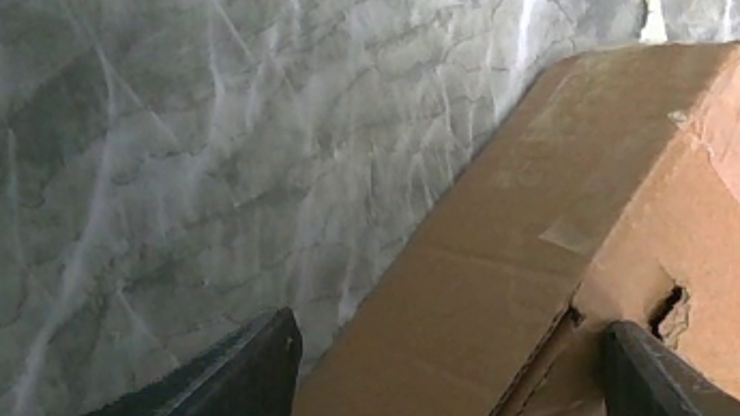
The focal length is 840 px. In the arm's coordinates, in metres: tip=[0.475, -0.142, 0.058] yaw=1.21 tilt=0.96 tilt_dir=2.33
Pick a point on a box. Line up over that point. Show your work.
Box: pixel (657, 191)
Where the gripper would land: (427, 328)
Error right in the image ~ 0.031 m
Error up in the image ~ 0.026 m
Image right, in the arm's axes = (cos(yaw), sin(yaw)) = (cos(1.21), sin(1.21)) = (0.353, 0.936)
Image up, in the arm's axes = (-sin(yaw), cos(yaw)) = (-0.936, 0.353)
Move = error right * image right + error up * image up = 0.031 * (0.353, 0.936) + 0.026 * (-0.936, 0.353) = (-0.013, 0.038) m
Goal = tip + move = (0.475, -0.142) + (-0.013, 0.038) = (0.462, -0.104) m
Distance to move = sqrt((-0.013)**2 + 0.038**2) = 0.040 m
Lined up already (within 0.02 m)? 0.040 >= 0.02, so no
